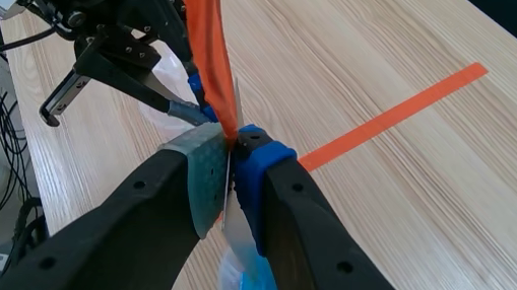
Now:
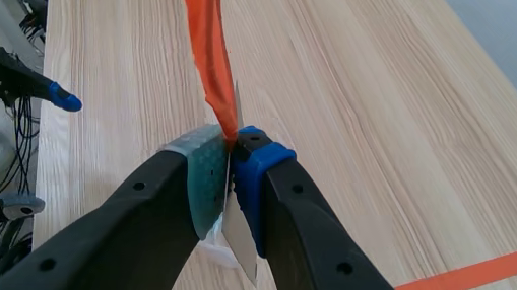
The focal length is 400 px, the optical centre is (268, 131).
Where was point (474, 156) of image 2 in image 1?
[390, 23]
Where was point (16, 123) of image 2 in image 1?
[2, 141]
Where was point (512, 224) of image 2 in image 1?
[429, 65]
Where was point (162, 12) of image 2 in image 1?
out of view
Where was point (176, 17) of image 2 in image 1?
out of view
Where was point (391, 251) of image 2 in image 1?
[334, 112]
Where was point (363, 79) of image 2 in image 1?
out of view
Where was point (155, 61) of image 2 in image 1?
hidden
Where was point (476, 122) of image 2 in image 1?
out of view
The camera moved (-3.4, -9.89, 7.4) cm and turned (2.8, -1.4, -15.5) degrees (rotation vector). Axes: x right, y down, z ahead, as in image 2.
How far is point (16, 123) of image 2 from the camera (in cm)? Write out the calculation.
Match in image 1: (2, 141)
Lens distortion: small
With the camera's turn undone = (2, 141) rotated by (-2.8, 1.4, 15.5) degrees = (21, 91)
Disparity in y = 91 - 123 = -32 px
Pixels from centre = 91 - 131 = -40 px
Depth = (focal length · move down - pixels from centre · move ahead) / disparity = (400 · (-9.89) - (-40) · 7.4) / (-32) = (-3956 - (-296)) / (-32) = -3660 / (-32) = 114.4 cm
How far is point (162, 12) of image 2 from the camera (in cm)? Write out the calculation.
Match in image 1: out of view, so can't triangulate
Depth by eye ≈ 61.3 cm
